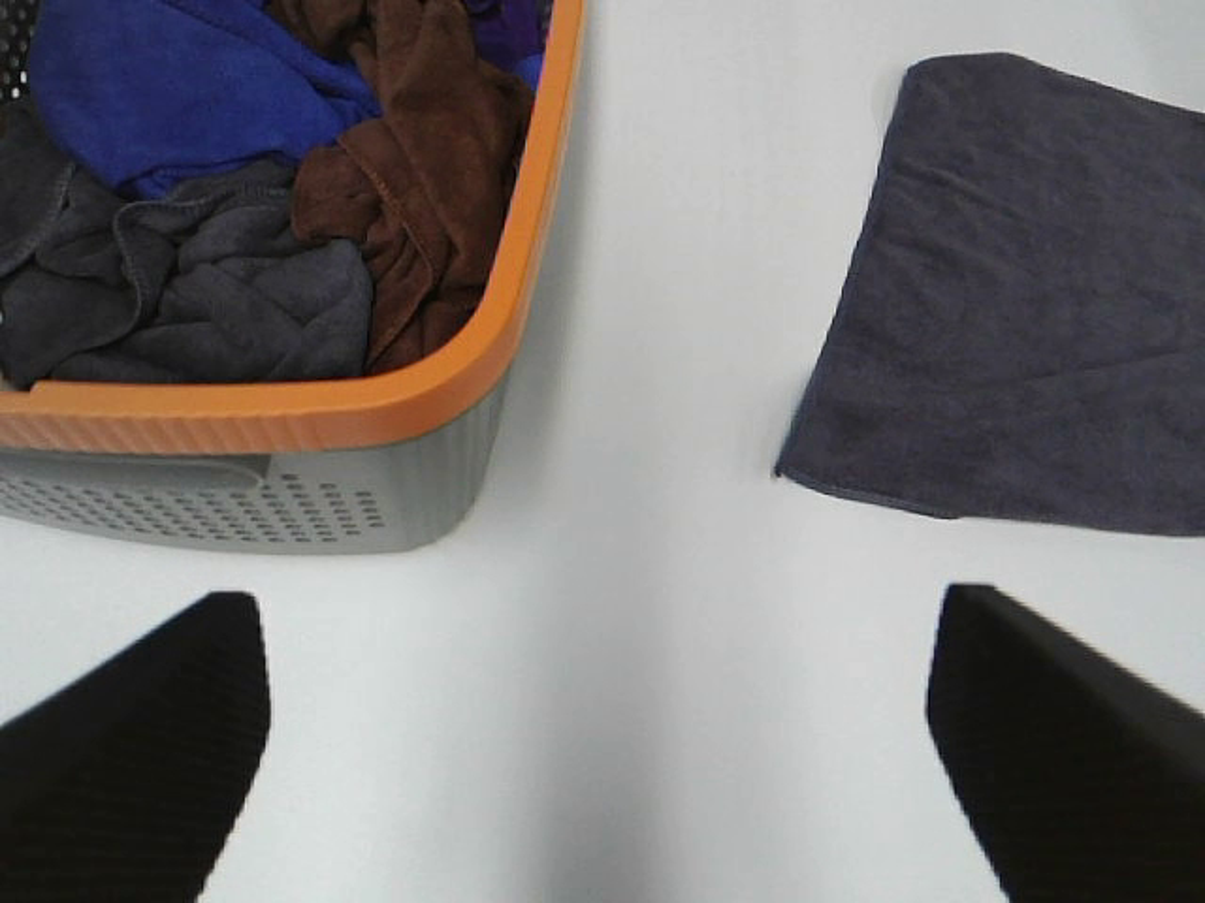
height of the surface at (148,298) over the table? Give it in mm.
About 68 millimetres.
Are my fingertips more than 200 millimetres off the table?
Yes.
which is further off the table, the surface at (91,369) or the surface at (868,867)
The surface at (91,369).
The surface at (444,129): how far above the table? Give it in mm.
About 84 millimetres.
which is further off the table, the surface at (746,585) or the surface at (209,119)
The surface at (209,119).
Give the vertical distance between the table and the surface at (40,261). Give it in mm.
About 60 millimetres.
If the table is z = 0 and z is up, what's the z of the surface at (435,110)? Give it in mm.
About 86 millimetres.
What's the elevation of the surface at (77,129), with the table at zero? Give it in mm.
About 72 millimetres.
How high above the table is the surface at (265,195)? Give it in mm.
About 63 millimetres.
